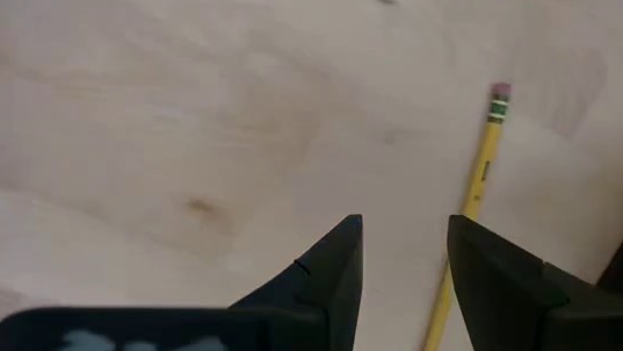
Q1. Does the TCP fall short of the yellow pencil after 64 mm along its heading? Return a boolean.
A1. true

Q2. To point the jaws dead-on at the yellow pencil, how much should they move horizontally and vertically in the gripper frame in mm?
A2. right: 60 mm; up: 24 mm

